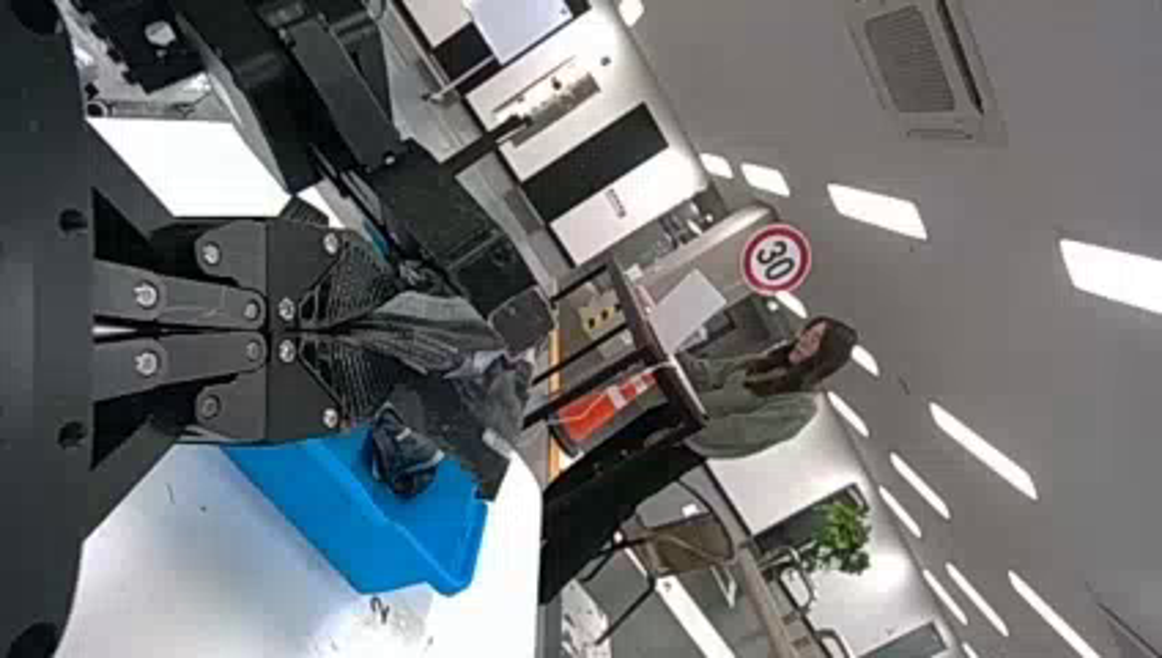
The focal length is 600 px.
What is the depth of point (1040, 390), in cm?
357.9
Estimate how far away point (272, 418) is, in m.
0.150
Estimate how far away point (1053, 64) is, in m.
2.201
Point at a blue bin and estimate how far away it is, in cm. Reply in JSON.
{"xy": [393, 541], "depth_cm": 39.9}
